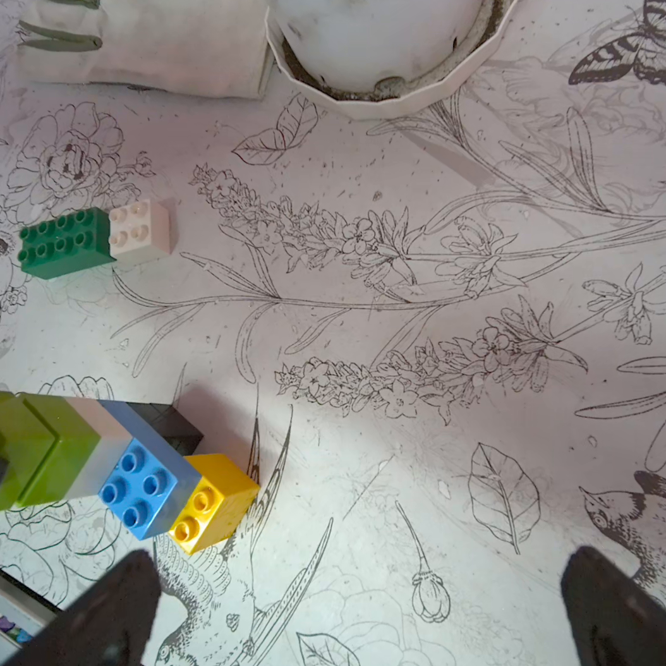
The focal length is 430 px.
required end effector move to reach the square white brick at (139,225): 145 millimetres left, 22 millimetres up, 214 millimetres forward
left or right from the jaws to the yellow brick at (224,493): left
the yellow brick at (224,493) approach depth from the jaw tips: 94 millimetres
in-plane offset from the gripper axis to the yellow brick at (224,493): 68 millimetres left, 75 millimetres down
